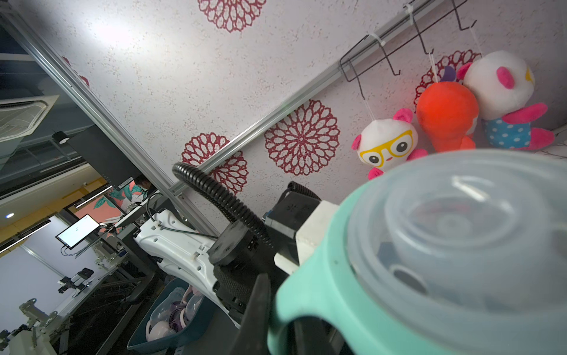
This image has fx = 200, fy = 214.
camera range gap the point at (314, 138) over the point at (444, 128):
13.7 cm
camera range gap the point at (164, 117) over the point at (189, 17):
10.0 cm
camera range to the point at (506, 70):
34.4 cm
